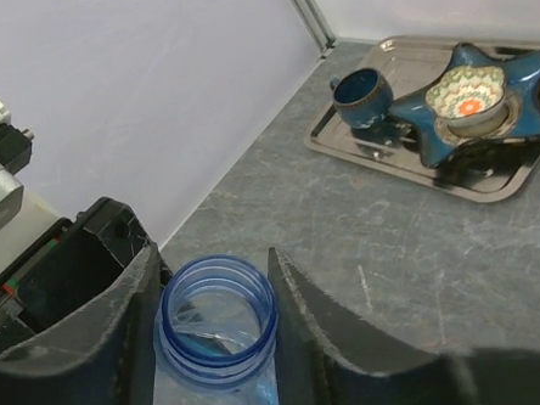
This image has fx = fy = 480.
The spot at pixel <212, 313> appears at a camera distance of thirteen centimetres.
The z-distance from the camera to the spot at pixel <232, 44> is eighty-eight centimetres.
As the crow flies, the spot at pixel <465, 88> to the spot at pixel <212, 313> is sixty-two centimetres.
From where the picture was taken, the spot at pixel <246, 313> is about thirteen centimetres away.
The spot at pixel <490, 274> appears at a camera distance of fifty-three centimetres.
